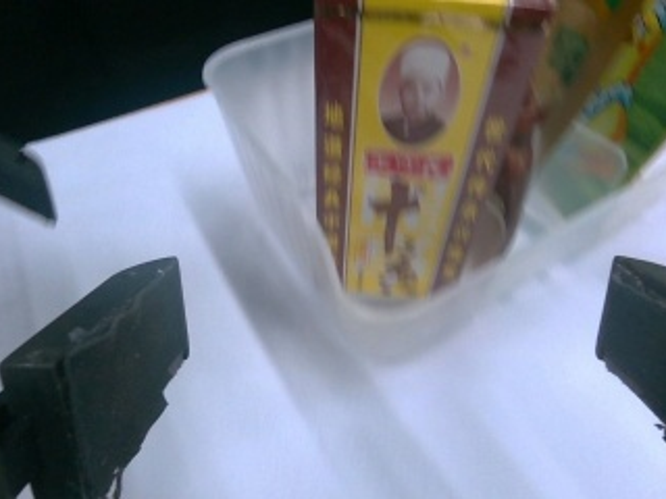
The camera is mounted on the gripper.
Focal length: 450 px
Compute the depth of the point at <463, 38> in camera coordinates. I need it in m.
0.123 m

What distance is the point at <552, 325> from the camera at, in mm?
205 mm

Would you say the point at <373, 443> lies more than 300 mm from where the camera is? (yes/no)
No

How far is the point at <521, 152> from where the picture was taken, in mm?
150 mm

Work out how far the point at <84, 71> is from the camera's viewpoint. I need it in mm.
1030 mm

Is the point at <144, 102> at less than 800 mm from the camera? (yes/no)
No

